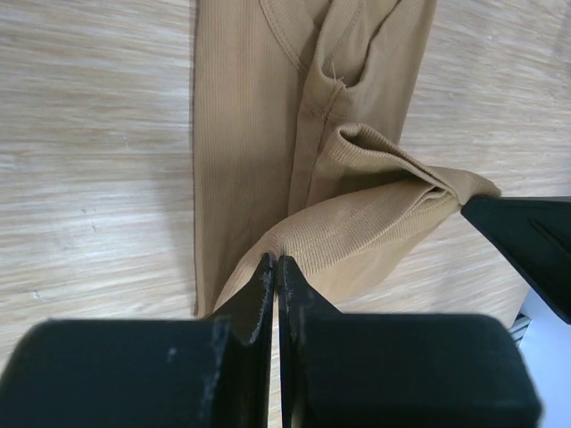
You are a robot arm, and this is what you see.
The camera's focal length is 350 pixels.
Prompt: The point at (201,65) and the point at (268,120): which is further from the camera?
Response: point at (268,120)

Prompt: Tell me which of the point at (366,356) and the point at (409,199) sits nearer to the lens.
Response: point at (366,356)

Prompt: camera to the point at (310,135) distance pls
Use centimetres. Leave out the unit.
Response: 23.2

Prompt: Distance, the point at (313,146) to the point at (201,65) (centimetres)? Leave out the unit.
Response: 8.6

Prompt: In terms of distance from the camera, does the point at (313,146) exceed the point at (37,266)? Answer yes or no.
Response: yes

